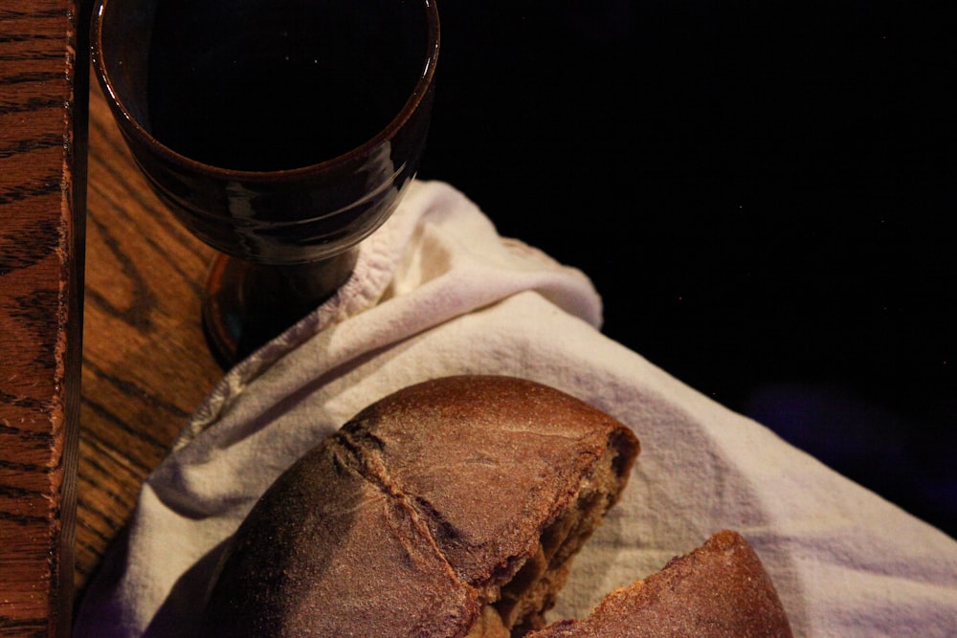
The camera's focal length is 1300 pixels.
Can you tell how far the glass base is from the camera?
It's about 42.2cm away.
